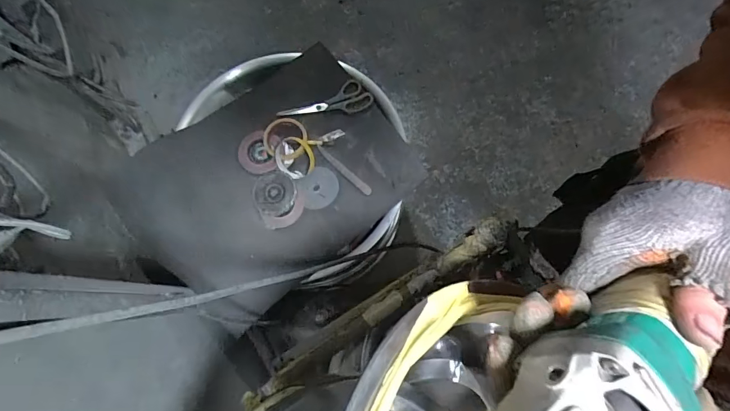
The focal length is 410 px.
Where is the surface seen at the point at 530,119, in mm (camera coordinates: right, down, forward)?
(497, -260, 1221)

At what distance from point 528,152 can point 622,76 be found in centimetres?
35.7

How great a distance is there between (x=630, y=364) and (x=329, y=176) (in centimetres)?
64.9

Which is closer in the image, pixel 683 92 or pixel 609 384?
pixel 609 384

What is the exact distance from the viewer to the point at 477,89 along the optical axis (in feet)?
4.082

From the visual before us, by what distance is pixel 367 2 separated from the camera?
1.268 metres

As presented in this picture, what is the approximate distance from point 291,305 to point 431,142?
61.8 cm

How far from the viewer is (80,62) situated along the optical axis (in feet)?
3.731

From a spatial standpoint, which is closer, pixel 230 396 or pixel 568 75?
pixel 230 396

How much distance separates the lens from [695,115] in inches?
10.49

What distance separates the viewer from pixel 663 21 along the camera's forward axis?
116.1 cm

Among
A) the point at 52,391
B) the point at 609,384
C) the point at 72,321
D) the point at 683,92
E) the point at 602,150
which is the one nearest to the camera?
the point at 609,384

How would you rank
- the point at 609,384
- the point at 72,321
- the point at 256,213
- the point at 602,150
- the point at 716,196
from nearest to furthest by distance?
the point at 609,384, the point at 716,196, the point at 72,321, the point at 256,213, the point at 602,150

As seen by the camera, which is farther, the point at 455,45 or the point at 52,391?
the point at 455,45

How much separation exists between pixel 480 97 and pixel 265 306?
0.894m

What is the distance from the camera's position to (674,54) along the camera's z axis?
1171 mm

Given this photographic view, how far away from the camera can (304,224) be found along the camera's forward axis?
0.774m

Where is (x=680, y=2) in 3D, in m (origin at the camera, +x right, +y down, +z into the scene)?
(0.907, -0.582, 1.164)

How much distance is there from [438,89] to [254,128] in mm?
624

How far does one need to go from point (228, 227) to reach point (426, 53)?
2.751ft

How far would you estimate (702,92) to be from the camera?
11.03 inches

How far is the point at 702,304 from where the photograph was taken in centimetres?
20.9

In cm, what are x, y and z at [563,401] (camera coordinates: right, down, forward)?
(8.9, 8.8, 18.3)
